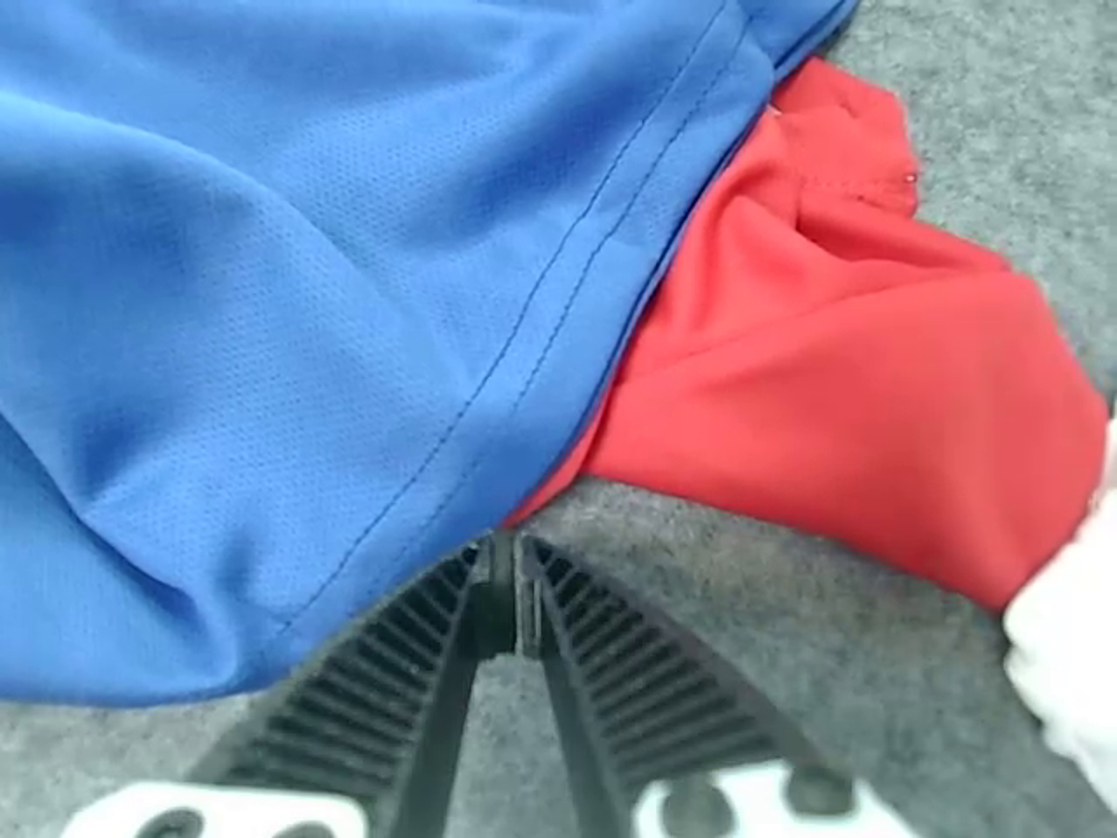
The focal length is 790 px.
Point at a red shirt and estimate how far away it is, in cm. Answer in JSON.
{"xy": [838, 402], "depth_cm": 13.7}
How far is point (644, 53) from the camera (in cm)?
15.6
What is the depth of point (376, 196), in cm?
14.8
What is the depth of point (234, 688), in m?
0.129
